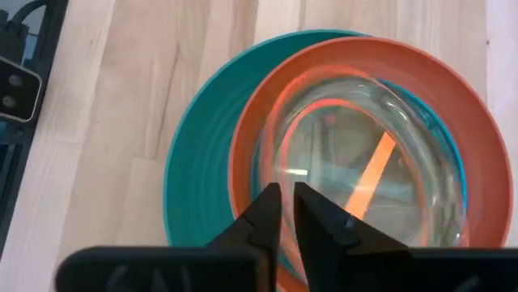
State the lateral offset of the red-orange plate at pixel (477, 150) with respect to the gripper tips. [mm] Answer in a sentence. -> Taken left-right from the claw, the red-orange plate at pixel (477, 150) is located 148 mm to the right.
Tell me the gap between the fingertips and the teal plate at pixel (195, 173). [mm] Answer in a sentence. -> Measured from the fingertips, the teal plate at pixel (195, 173) is 112 mm away.
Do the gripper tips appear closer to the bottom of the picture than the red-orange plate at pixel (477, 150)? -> Yes.
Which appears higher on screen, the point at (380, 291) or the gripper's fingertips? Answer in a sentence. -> The gripper's fingertips are higher in the photo.
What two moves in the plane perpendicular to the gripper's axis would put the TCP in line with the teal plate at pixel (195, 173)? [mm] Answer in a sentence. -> Move the gripper 59 mm to the left and 35 mm down.
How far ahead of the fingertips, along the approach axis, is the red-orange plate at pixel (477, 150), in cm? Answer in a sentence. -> Depth-wise, along the approach, the red-orange plate at pixel (477, 150) lies in front of the fingers by 8.3 cm.
